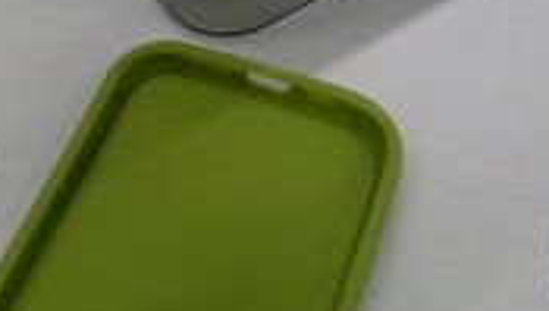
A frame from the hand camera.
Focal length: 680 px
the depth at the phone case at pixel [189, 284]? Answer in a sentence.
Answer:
From the viewpoint of this photo, the phone case at pixel [189, 284] is 0.158 m away.
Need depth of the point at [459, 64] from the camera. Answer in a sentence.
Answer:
In camera coordinates, the point at [459, 64] has a depth of 0.193 m.
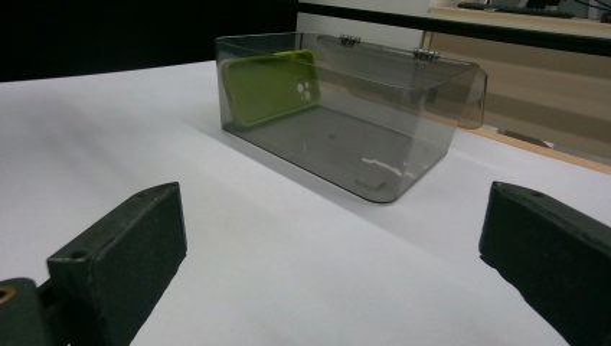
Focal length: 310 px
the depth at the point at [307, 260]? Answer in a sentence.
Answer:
From the viewpoint of this photo, the point at [307, 260] is 0.201 m away.
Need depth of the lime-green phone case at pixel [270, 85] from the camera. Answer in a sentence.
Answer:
In camera coordinates, the lime-green phone case at pixel [270, 85] has a depth of 0.285 m.
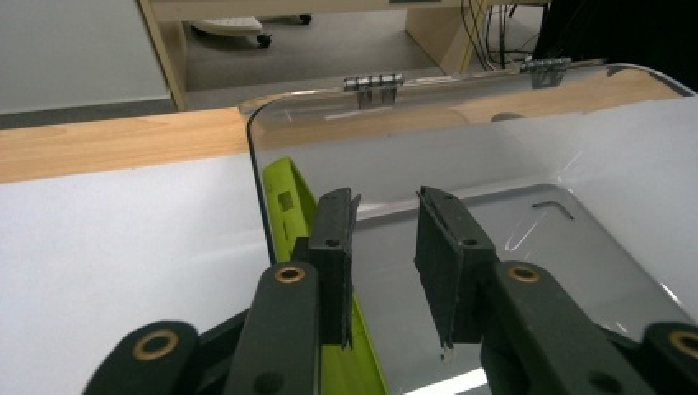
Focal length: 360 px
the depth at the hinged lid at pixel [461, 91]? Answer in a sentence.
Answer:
From the viewpoint of this photo, the hinged lid at pixel [461, 91] is 0.190 m away.
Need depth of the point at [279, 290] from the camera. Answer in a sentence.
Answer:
In camera coordinates, the point at [279, 290] has a depth of 0.064 m.
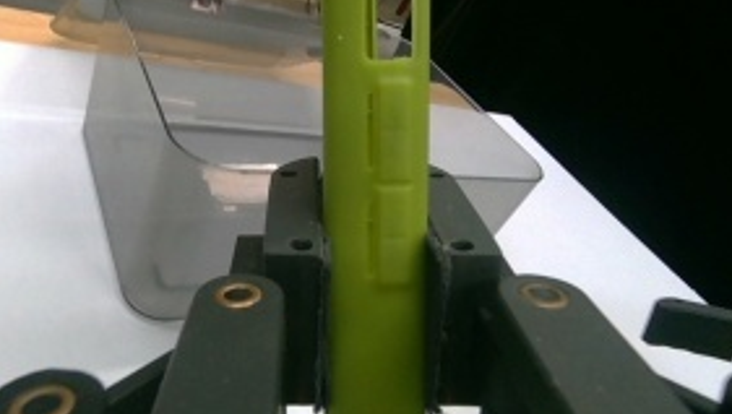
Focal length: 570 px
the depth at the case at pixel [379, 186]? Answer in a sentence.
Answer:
From the viewpoint of this photo, the case at pixel [379, 186] is 0.084 m away.
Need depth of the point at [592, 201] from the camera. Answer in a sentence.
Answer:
In camera coordinates, the point at [592, 201] has a depth of 0.609 m.
